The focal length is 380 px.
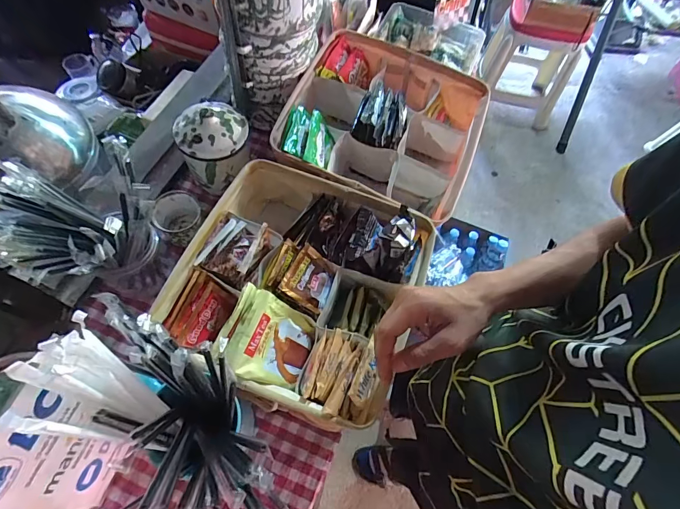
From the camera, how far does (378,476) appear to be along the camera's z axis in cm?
119.2

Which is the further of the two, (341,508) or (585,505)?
(341,508)

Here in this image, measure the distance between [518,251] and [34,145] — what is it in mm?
1701

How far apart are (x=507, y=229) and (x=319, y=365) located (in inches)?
62.40

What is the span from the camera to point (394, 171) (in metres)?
0.589

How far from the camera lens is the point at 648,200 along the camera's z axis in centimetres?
33.9

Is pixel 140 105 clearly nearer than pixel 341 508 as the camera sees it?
Yes

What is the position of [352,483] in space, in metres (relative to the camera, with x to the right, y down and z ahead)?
(0.039, 0.725, 1.188)

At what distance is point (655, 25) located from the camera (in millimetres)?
1919

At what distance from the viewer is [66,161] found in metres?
0.601

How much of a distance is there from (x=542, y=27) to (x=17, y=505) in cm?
214.0

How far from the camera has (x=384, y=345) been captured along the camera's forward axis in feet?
1.128

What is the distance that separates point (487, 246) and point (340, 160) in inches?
36.55

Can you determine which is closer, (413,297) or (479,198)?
(413,297)

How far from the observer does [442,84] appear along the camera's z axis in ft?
2.112

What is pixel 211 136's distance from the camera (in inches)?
20.60

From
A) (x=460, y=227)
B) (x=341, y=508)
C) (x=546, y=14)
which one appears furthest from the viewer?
(x=546, y=14)

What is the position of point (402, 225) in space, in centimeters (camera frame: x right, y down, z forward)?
(8.1, -3.7, 49.5)

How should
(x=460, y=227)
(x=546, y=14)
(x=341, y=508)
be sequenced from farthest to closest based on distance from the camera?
(x=546, y=14) > (x=460, y=227) > (x=341, y=508)

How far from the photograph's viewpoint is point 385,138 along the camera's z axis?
0.573 m

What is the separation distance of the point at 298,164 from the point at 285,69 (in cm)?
15.6

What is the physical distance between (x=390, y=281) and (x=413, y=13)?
58.5 cm

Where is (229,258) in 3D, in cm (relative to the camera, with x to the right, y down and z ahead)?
(-14.4, 0.5, 49.1)
